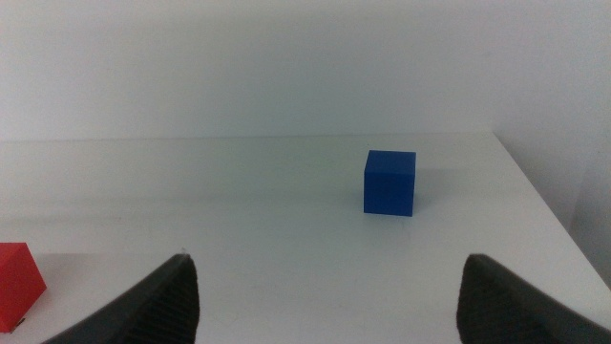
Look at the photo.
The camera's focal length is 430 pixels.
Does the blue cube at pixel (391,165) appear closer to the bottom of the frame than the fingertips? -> no
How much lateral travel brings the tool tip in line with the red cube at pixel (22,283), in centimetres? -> left 23.3 centimetres
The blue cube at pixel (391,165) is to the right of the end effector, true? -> yes
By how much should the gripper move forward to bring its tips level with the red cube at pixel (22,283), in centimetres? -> 19.1 centimetres
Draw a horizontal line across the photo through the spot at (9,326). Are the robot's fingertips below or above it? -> above
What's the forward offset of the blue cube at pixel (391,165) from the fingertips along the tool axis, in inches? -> 12.4 inches
